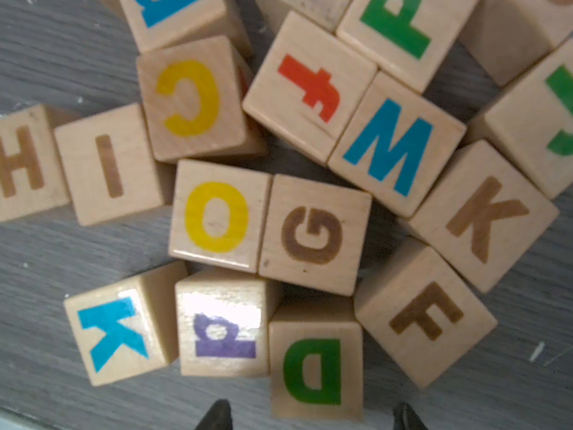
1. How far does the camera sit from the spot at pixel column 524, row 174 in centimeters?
7.9 cm
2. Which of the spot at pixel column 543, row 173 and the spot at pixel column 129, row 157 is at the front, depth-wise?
The spot at pixel column 543, row 173
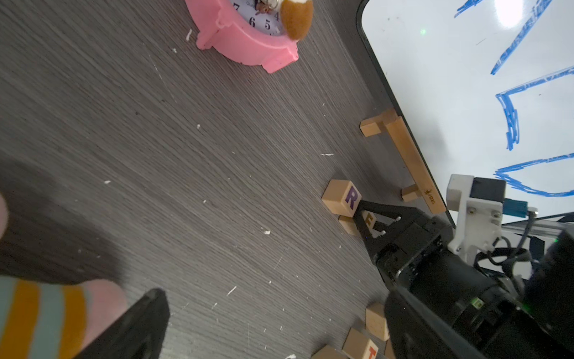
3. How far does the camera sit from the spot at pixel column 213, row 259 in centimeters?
20.3 cm
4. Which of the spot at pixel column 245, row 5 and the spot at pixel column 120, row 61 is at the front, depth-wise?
The spot at pixel column 120, row 61
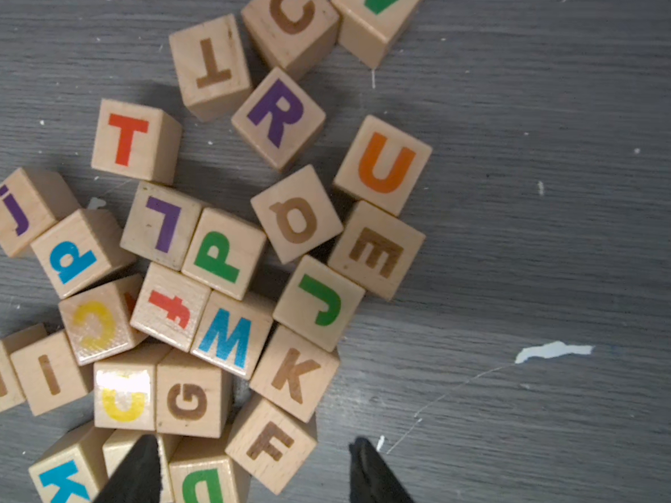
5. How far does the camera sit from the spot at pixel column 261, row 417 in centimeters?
16.2 cm
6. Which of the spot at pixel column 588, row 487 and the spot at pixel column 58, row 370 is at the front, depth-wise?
The spot at pixel column 58, row 370
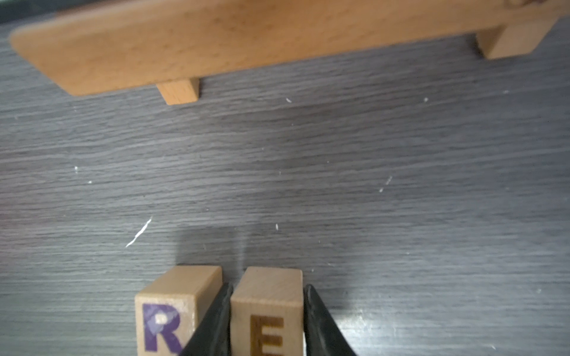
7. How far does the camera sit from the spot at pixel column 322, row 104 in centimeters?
10.2 cm
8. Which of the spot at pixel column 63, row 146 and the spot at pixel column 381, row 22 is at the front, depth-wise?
The spot at pixel column 381, row 22
